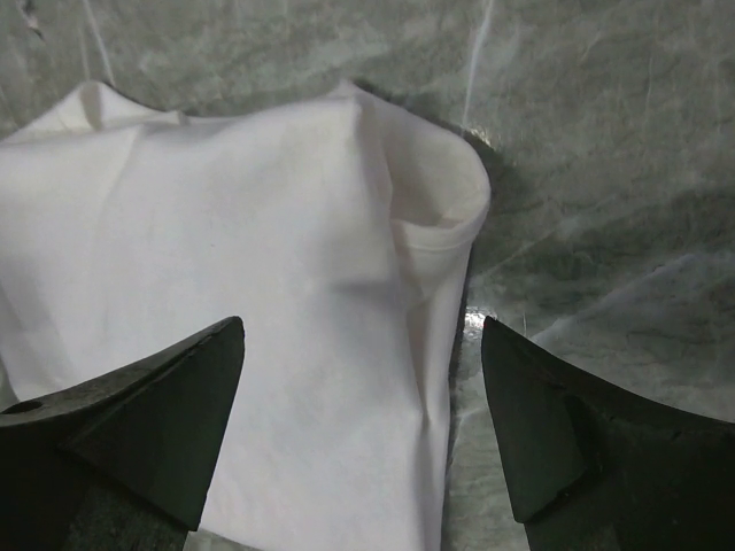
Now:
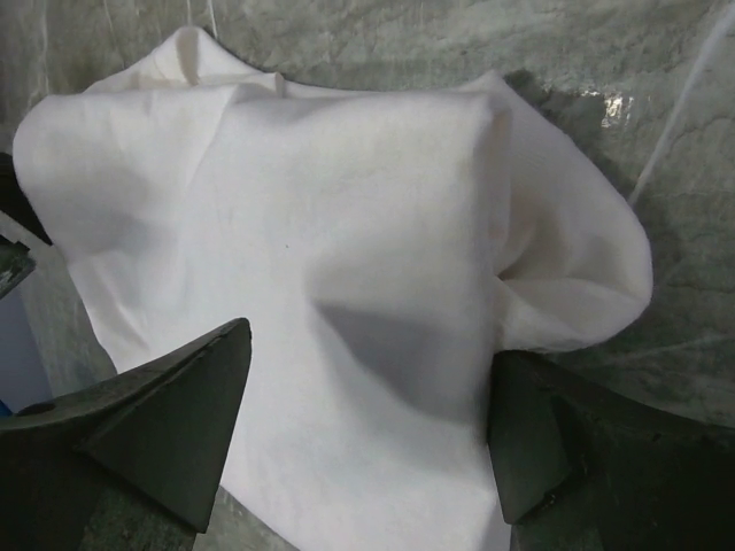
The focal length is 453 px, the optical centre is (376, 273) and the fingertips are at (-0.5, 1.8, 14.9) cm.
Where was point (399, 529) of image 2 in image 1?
[346, 478]
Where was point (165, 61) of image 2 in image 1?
[68, 112]
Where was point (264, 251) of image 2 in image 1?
[188, 254]
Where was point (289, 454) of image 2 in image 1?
[239, 439]
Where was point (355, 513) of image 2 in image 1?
[306, 481]
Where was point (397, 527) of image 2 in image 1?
[345, 476]
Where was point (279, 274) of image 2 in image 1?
[205, 271]
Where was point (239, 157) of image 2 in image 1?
[155, 177]
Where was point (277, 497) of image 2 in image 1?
[228, 496]
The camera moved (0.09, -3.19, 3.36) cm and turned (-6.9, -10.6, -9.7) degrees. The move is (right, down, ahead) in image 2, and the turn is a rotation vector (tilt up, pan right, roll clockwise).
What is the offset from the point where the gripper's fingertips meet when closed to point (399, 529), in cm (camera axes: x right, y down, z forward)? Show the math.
In image 1: (346, 478)
Lens distortion: small
Without the rotation = (346, 478) rotated by (6.9, 10.6, 9.7) degrees = (401, 415)
Disparity in y = 415 - 529 = -114 px
Pixels from centre = 415 - 273 = 142 px
Depth = (focal length * move down - pixels from centre * move ahead) / disparity = (453 * (-3.19) - 142 * 3.36) / (-114) = (-1445.07 - 477.12) / (-114) = -1922.19 / (-114) = 16.9 cm
Right of the camera ≈ 0.8 cm
Down from the camera ≈ 9.7 cm
From the fingertips = (right, down, depth) - fingertips = (0.8, 9.7, 16.9) - (-0.5, 1.8, 14.9) = (1.3, 7.9, 2.0) cm
Is that point where the fingertips would close? no
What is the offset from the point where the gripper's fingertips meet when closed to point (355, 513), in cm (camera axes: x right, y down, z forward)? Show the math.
In image 1: (306, 481)
Lens distortion: small
Without the rotation = (306, 481) rotated by (6.9, 10.6, 9.7) degrees = (364, 409)
Disparity in y = 409 - 513 = -104 px
Pixels from centre = 409 - 273 = 136 px
Depth = (focal length * move down - pixels from centre * move ahead) / disparity = (453 * (-3.19) - 136 * 3.36) / (-104) = (-1445.07 - 456.96) / (-104) = -1902.03 / (-104) = 18.3 cm
Right of the camera ≈ -0.9 cm
Down from the camera ≈ 9.8 cm
From the fingertips = (right, down, depth) - fingertips = (-0.9, 9.8, 18.3) - (-0.5, 1.8, 14.9) = (-0.4, 8.0, 3.4) cm
Is that point where the fingertips would close? no
